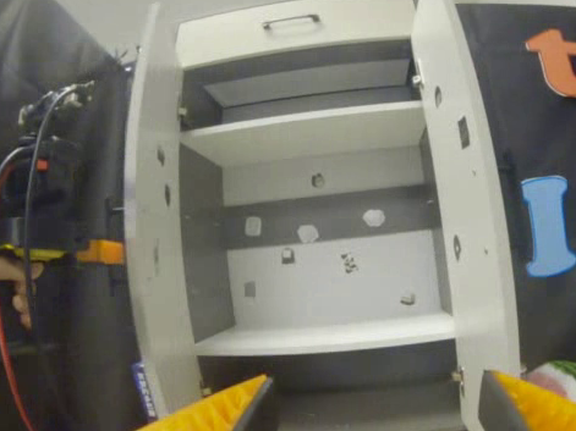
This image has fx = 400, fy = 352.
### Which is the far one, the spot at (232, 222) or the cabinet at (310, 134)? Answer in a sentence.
Depth comparison of the spot at (232, 222) and the cabinet at (310, 134): the farther is the spot at (232, 222).

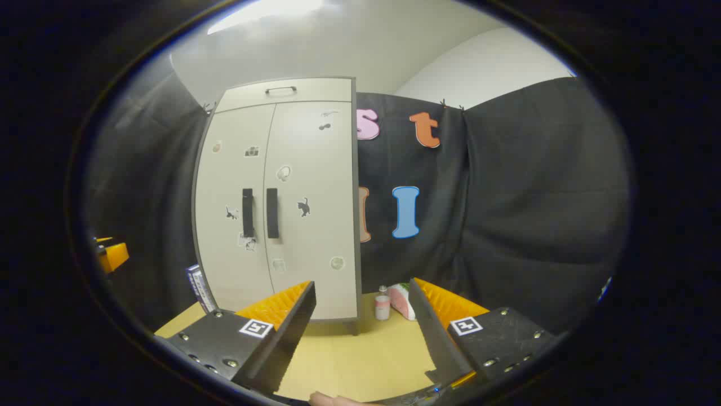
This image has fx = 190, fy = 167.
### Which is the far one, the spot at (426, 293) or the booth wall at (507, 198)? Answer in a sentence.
Depth comparison of the spot at (426, 293) and the booth wall at (507, 198): the farther is the booth wall at (507, 198).

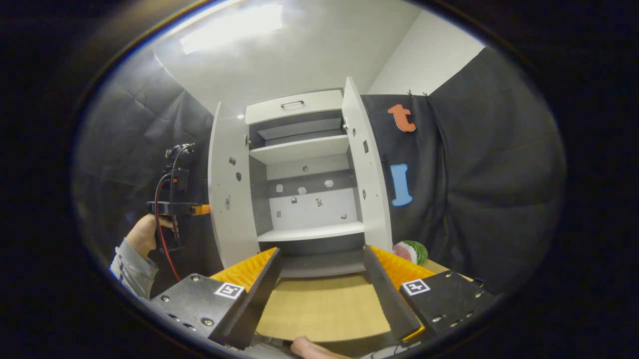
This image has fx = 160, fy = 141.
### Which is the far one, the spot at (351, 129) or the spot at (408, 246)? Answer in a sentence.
Depth comparison of the spot at (351, 129) and the spot at (408, 246): the farther is the spot at (408, 246).

